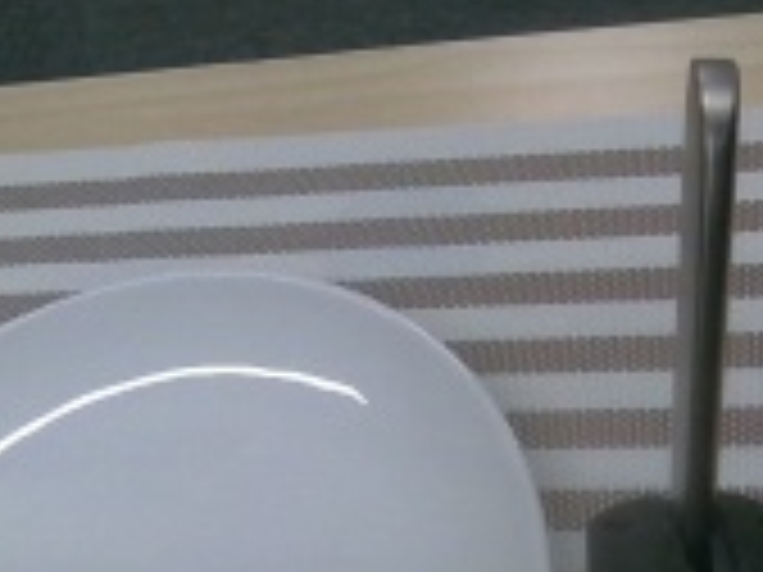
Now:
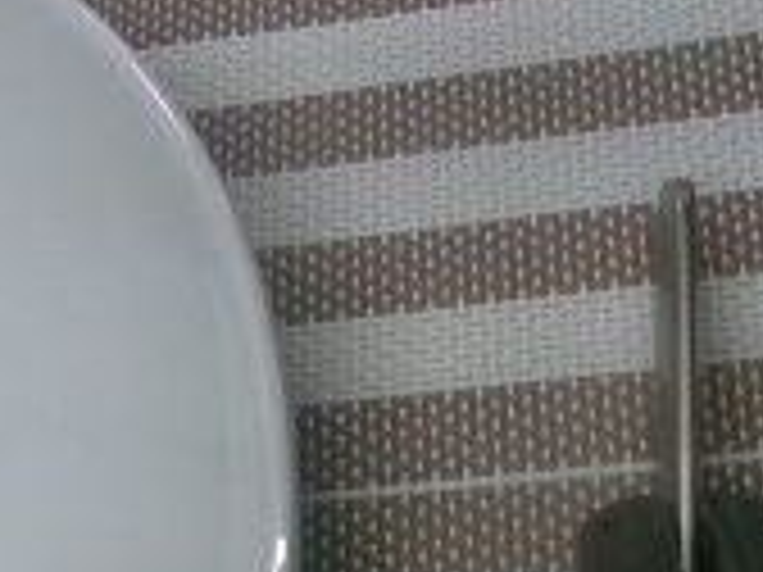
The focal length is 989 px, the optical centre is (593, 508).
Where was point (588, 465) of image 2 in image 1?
out of view
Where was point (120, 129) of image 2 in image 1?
[471, 424]
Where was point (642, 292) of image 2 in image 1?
hidden
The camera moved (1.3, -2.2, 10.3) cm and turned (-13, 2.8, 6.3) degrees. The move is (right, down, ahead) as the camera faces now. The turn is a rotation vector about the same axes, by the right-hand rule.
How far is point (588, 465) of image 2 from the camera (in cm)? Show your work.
In image 1: out of view, so can't triangulate
Depth by eye ≈ 11.8 cm
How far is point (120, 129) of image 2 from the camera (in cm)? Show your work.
In image 1: (471, 424)
Lens distortion: small
Corrected for the turn = (471, 424) rotated by (13, -2.8, -6.3) degrees = (393, 206)
Parallax in x = 393 − 120 = 273 px
Pixels from centre = 393 − 593 = -200 px
Depth = (focal length × move right − pixels from centre × move ahead) / parallax = (989 × 1.3 − (-200) × 10.3) / 273 = (1285.7 − (-2060)) / 273 = 3345.7 / 273 = 12.3 cm
